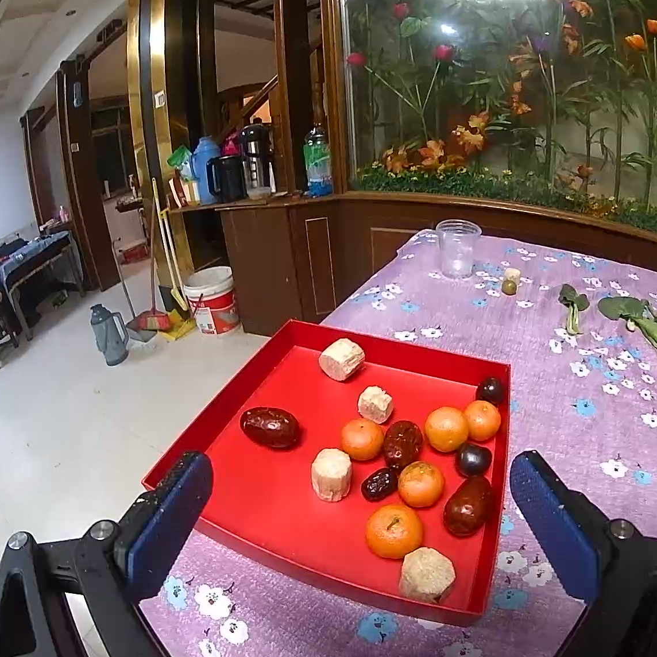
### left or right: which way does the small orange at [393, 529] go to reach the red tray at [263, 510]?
Left

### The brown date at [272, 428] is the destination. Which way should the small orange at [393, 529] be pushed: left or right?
Left

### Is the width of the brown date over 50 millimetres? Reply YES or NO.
NO

